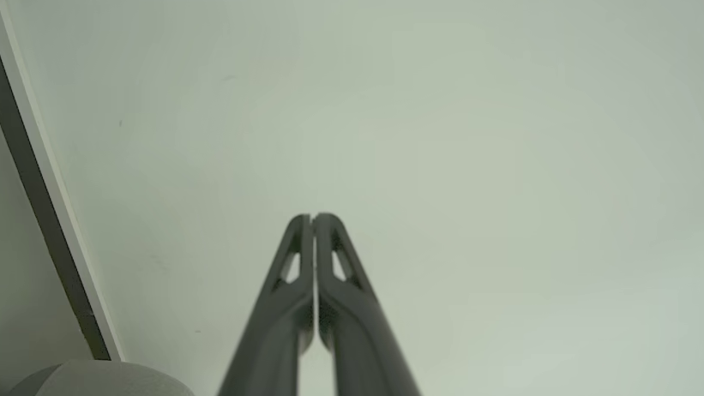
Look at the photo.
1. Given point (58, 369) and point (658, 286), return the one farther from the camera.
Point (658, 286) is more distant.
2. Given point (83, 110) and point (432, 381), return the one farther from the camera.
Point (432, 381) is more distant.
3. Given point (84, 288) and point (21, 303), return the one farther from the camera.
Point (84, 288) is more distant.
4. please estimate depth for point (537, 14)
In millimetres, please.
589 millimetres, roughly.
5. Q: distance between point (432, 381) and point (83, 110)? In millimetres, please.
Around 911 millimetres.
